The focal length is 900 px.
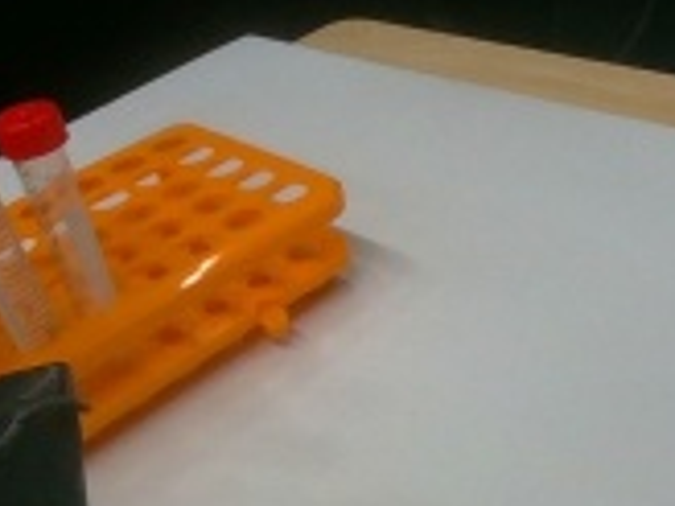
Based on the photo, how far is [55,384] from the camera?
8.2 centimetres

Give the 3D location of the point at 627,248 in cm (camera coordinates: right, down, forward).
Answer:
(12.4, -0.2, 37.5)

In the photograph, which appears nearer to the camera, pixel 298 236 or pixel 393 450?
pixel 393 450

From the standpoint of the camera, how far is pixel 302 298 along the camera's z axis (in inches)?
15.41

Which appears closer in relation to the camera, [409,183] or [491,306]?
[491,306]

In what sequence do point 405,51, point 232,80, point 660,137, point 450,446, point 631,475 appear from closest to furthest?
point 631,475, point 450,446, point 660,137, point 232,80, point 405,51

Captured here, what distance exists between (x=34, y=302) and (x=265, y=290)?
91mm

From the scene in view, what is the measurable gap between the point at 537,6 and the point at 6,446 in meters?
1.65

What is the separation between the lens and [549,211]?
0.41 m

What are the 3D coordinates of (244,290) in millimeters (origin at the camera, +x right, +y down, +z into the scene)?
(-36, 16, 365)

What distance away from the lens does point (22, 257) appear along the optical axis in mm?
302

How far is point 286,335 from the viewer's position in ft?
1.22

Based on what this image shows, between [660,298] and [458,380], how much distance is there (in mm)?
89

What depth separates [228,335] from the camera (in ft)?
1.15

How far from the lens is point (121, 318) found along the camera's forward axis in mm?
321

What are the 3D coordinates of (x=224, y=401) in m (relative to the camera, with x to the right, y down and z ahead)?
(-0.043, 0.057, 0.346)

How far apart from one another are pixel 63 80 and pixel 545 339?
104.7 cm

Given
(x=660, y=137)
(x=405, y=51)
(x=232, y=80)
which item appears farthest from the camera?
(x=405, y=51)

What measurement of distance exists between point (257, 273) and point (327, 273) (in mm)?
29

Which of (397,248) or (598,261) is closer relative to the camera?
(598,261)

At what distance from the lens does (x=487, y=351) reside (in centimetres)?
33.7

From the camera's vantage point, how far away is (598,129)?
466mm

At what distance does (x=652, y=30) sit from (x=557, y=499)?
1.45m
